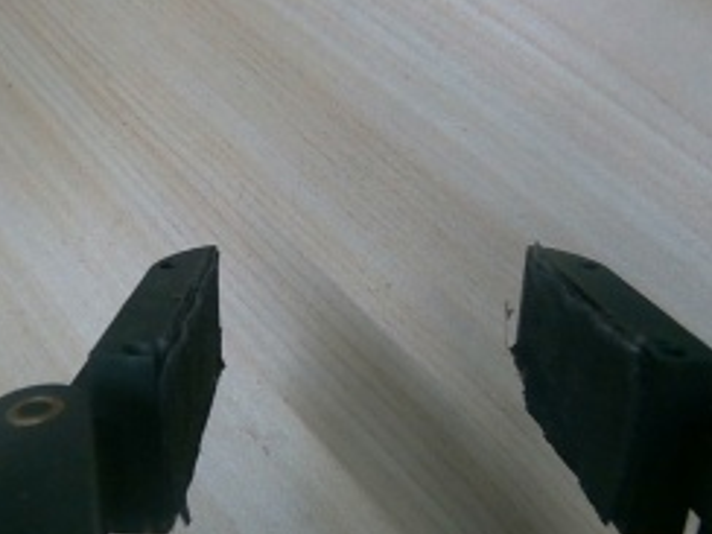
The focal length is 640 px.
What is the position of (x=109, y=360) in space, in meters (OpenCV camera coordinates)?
(-0.025, 0.009, 0.062)

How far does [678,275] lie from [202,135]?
0.105 m

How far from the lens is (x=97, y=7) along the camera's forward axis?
162 millimetres

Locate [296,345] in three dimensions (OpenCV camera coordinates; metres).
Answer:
(-0.013, 0.016, 0.132)

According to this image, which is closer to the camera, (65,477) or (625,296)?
(65,477)

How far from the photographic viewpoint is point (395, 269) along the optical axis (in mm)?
132

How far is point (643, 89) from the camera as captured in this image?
5.21 inches

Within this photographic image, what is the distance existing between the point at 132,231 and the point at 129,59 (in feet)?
0.153

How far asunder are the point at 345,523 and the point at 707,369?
76 mm

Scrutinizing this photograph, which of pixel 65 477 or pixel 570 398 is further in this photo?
pixel 570 398

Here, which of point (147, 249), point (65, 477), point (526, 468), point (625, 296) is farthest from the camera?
point (147, 249)

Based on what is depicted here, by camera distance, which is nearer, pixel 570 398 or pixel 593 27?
pixel 570 398

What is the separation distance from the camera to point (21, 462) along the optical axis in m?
0.054

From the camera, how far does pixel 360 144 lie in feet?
0.460

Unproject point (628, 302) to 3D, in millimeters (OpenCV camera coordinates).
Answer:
(33, 4, 80)

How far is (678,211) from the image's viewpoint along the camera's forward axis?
12.6 centimetres

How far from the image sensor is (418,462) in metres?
0.123

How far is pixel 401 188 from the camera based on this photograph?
0.136 m

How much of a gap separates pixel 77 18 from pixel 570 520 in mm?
165

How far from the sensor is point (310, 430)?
12.8 centimetres

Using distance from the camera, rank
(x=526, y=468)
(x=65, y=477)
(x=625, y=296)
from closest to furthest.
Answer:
1. (x=65, y=477)
2. (x=625, y=296)
3. (x=526, y=468)

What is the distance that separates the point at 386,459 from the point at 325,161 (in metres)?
0.064
